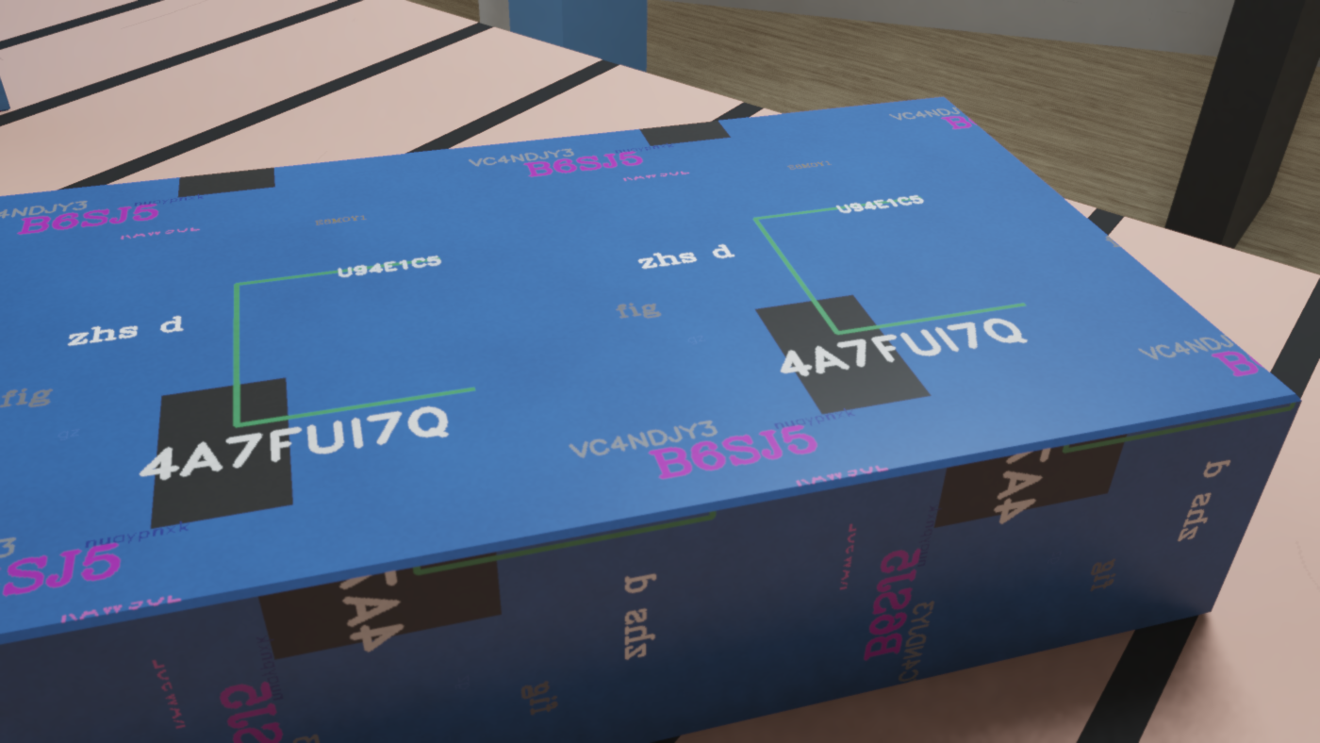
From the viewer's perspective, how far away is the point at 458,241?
0.647 feet

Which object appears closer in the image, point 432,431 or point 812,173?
point 432,431

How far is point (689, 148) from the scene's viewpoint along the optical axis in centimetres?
22.8

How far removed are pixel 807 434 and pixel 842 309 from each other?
3.2 cm

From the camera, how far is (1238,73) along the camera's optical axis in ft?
4.56

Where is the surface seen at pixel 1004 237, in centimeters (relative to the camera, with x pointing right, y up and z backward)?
(5.9, 2.3, -20.2)

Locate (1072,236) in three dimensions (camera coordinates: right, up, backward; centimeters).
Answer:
(7.1, 2.3, -20.3)

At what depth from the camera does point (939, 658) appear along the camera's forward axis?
0.18 meters

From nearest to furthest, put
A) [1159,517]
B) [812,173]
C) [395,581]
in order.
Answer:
[395,581]
[1159,517]
[812,173]

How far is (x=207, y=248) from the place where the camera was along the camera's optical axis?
0.19 meters

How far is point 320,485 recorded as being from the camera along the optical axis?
0.15m

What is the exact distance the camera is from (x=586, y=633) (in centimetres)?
15.3

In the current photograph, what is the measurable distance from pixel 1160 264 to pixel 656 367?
0.555 feet

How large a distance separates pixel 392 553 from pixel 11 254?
3.92 inches

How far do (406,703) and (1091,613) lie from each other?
0.10 metres

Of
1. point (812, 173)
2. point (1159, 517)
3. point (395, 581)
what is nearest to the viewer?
point (395, 581)

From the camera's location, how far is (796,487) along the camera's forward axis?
0.15 meters

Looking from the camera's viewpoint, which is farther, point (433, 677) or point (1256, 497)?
point (1256, 497)

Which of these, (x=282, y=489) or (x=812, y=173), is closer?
(x=282, y=489)

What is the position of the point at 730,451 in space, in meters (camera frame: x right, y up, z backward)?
(0.009, -0.010, -0.155)

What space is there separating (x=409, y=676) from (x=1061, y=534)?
0.305 feet

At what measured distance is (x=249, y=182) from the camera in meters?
0.21

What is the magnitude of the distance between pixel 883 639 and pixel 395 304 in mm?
89
